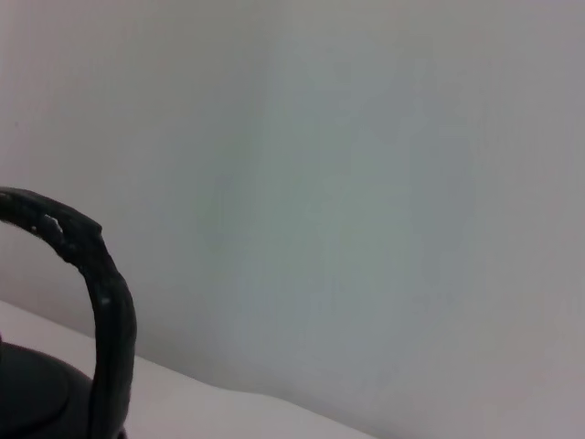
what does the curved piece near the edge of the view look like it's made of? it looks like shiny plastic or rubber, maybe wrapped in tape.
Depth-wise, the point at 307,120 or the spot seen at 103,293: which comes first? spot seen at 103,293
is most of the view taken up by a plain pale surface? yes, most of it
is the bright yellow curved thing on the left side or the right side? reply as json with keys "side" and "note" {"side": "left", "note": "the curved thing is black, not bright yellow"}
